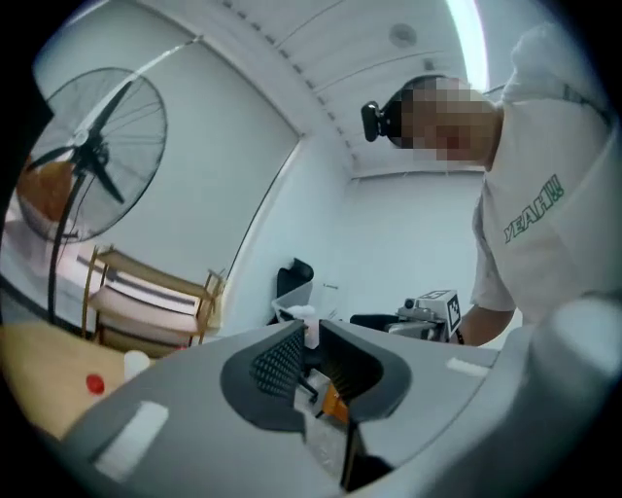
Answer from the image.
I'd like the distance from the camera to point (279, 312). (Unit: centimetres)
about 101.3 cm
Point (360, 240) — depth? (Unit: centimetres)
about 178.7 cm
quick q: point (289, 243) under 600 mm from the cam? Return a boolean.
false
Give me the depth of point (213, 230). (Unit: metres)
about 1.073 m
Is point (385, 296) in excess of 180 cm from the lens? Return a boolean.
false
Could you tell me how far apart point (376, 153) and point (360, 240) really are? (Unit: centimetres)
about 131.1 cm
